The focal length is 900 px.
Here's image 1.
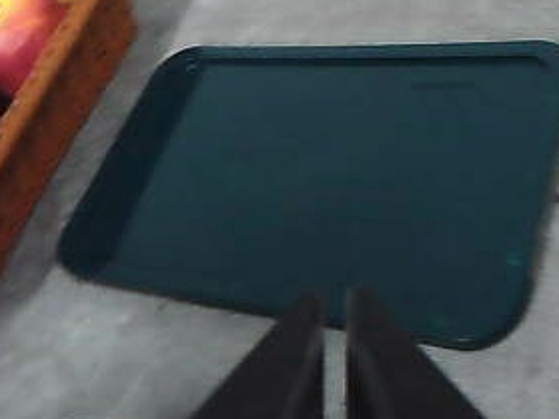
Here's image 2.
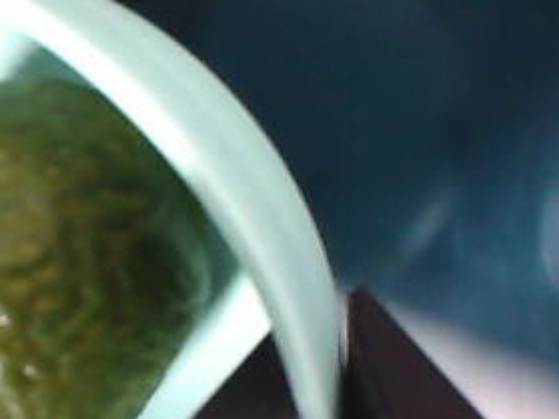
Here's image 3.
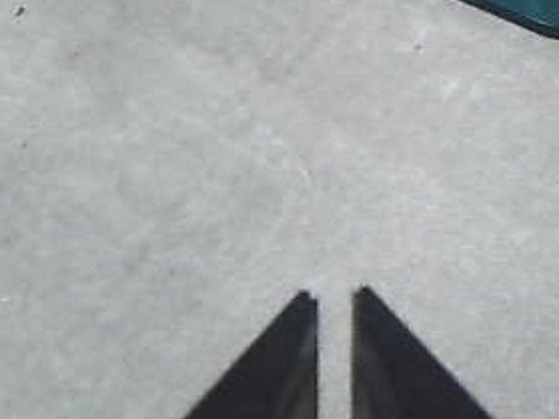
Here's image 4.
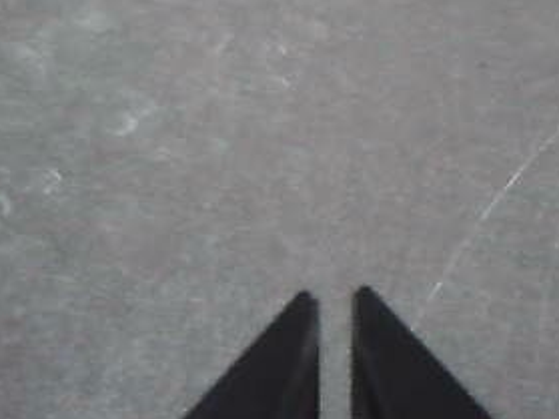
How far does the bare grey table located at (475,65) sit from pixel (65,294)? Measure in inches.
9.0 inches
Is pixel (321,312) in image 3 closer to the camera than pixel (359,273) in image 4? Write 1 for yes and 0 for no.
0
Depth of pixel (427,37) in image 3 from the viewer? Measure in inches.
15.5 inches
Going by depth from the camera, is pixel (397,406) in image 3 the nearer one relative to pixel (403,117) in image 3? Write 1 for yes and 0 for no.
1
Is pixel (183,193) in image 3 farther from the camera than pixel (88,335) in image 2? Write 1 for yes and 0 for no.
1
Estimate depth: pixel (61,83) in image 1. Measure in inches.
21.3 inches
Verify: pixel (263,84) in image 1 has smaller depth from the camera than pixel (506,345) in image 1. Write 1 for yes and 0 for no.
0
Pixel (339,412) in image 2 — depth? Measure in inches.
4.1 inches
